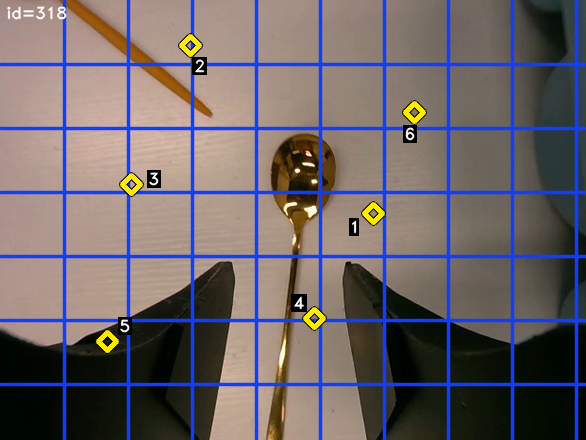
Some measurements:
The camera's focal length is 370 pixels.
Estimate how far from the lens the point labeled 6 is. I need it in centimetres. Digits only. 23.4
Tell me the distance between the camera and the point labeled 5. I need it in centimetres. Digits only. 7.0
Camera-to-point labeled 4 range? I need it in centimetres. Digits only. 24.3
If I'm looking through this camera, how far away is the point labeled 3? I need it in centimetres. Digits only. 23.8
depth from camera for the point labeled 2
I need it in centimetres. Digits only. 23.3
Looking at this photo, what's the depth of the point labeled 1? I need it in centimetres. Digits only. 23.8
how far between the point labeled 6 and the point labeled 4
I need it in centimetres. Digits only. 14.6
